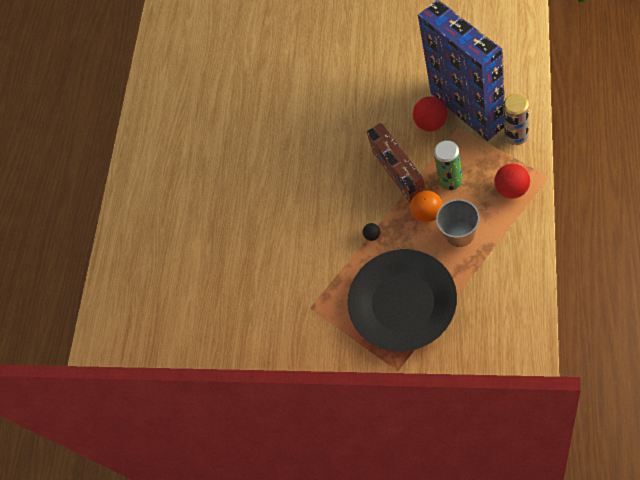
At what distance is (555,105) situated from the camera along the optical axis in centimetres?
288.1

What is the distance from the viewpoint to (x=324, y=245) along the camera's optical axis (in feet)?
6.545

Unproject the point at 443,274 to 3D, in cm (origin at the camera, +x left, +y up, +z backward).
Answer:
(-26.3, -7.3, -188.4)

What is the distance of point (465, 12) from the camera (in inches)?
86.35

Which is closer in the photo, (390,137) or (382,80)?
(390,137)

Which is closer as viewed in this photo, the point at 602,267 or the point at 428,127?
the point at 428,127

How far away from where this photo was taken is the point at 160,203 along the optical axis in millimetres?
2136

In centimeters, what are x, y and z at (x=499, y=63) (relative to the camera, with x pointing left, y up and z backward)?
(-36.7, 36.0, -181.0)

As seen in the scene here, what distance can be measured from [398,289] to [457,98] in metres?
0.456

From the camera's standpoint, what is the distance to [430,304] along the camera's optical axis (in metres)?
1.876

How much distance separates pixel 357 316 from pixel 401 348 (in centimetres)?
12.1

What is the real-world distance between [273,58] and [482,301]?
2.778ft

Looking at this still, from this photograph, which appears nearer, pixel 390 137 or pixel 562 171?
pixel 390 137

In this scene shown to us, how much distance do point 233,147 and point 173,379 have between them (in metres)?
0.878

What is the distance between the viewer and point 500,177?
1904 millimetres

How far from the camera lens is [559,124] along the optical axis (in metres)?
2.848

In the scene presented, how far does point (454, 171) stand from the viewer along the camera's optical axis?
191.5cm
